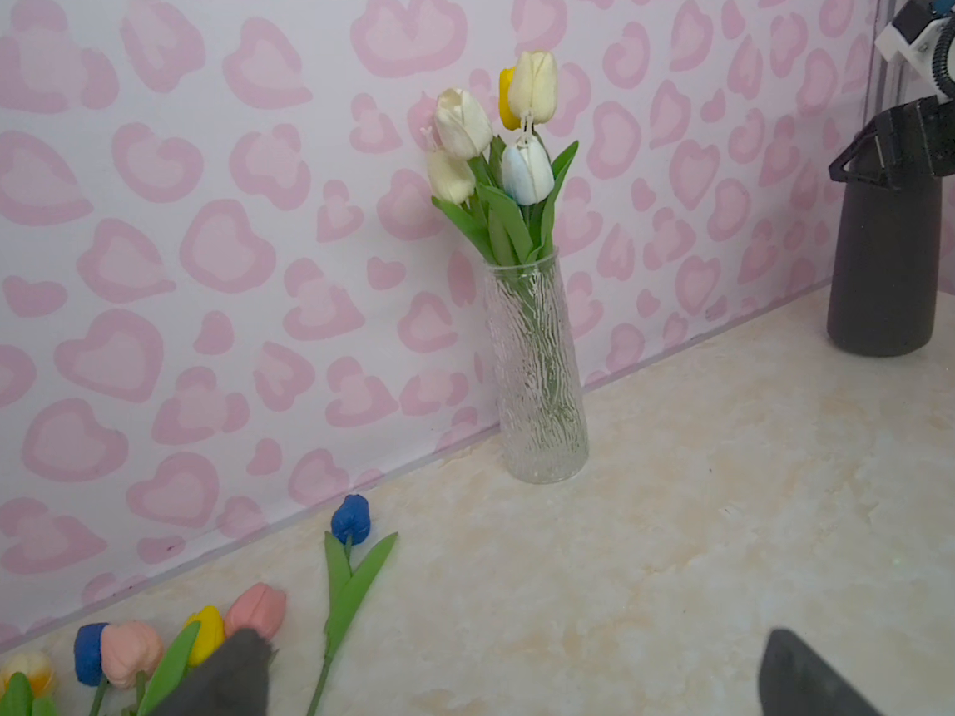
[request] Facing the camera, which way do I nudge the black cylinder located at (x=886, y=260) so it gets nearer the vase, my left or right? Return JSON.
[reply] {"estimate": "right"}
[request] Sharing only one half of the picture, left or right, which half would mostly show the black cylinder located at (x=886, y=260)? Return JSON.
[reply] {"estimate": "right"}
